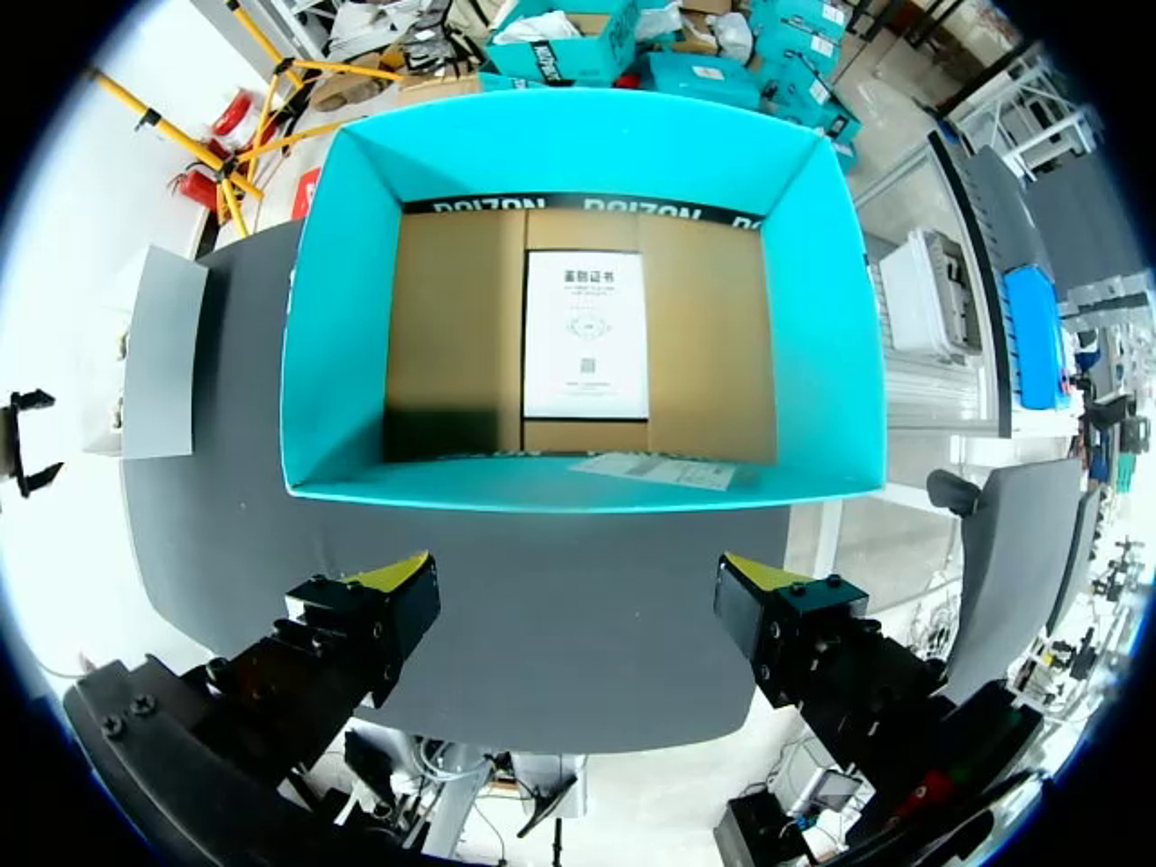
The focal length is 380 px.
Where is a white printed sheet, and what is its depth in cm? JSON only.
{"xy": [586, 333], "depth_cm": 34.7}
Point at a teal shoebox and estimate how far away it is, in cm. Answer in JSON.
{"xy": [333, 307], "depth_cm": 23.8}
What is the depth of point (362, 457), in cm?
29.2
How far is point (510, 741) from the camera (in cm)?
35.5
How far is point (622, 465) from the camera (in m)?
0.293
